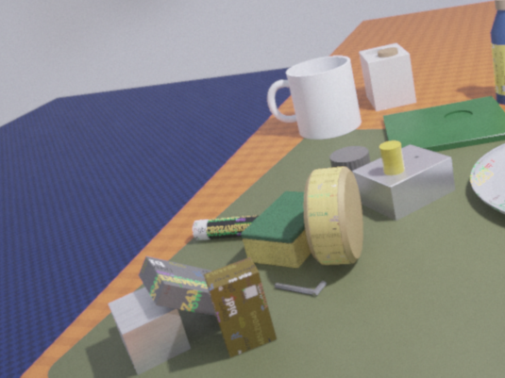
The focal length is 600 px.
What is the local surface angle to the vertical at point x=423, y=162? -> around 90°
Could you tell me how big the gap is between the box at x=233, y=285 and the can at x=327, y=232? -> around 0.061 metres
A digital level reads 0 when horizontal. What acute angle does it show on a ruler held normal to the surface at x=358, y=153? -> around 89°
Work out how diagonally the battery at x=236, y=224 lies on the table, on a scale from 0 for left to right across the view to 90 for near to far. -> around 16°
